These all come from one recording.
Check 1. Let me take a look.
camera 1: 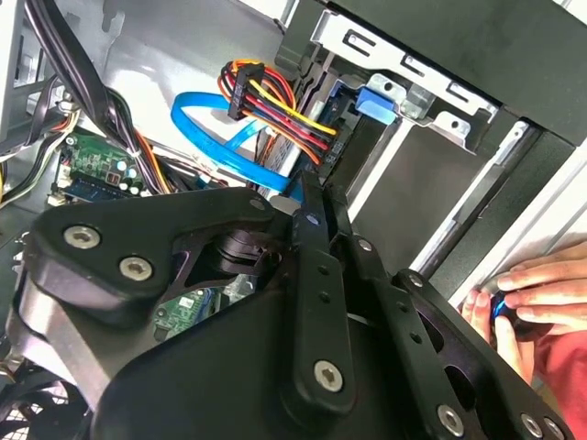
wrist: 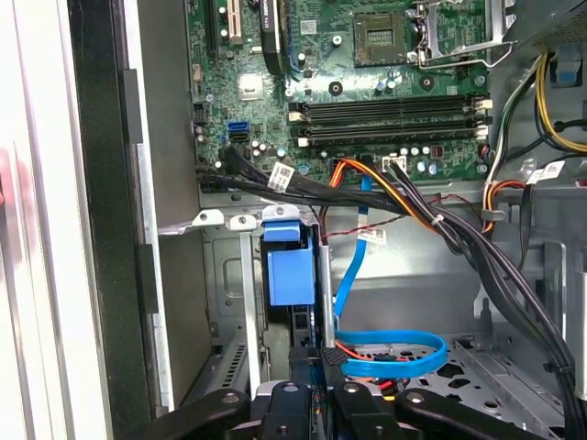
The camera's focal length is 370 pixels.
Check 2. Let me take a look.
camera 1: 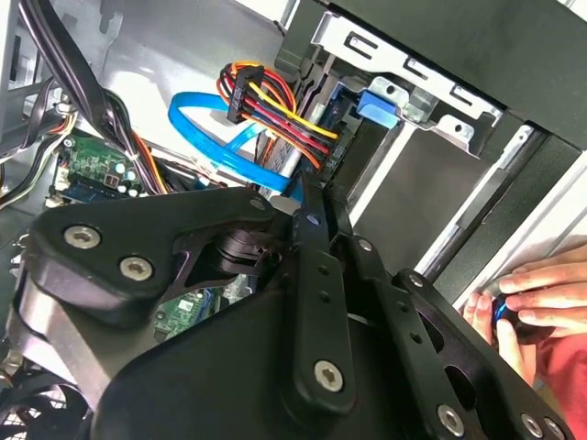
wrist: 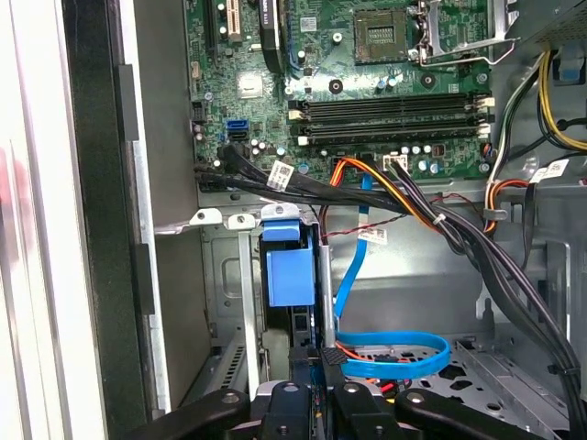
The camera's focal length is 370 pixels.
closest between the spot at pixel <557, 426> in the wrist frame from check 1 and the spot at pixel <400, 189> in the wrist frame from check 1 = the spot at pixel <557, 426> in the wrist frame from check 1
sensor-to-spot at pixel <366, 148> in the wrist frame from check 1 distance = 0.299 metres
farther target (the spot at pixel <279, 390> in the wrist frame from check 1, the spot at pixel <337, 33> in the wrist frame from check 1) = the spot at pixel <337, 33> in the wrist frame from check 1
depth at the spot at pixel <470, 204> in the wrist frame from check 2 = 0.310 metres
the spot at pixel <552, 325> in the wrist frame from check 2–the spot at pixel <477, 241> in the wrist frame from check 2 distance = 0.062 metres
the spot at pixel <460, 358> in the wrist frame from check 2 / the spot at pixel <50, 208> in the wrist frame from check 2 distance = 0.388 metres
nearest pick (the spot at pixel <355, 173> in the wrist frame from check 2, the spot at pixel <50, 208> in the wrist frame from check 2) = the spot at pixel <355, 173> in the wrist frame from check 2
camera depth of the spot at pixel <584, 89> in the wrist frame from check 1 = 0.305 metres
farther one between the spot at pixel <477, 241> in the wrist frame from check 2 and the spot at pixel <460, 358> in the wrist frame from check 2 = the spot at pixel <460, 358> in the wrist frame from check 2
